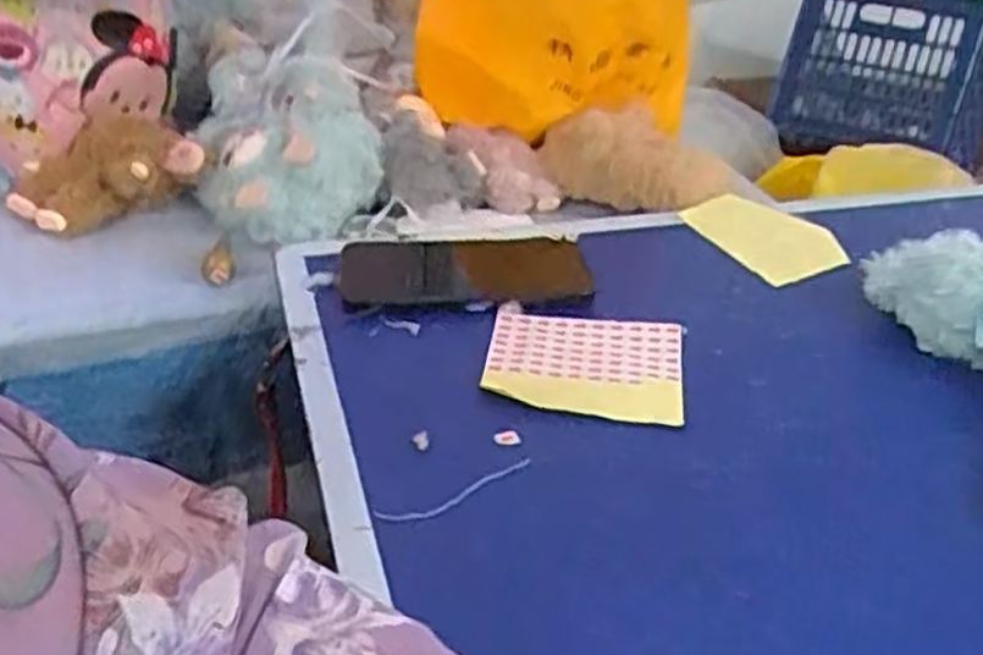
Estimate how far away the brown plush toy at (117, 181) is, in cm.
72.2
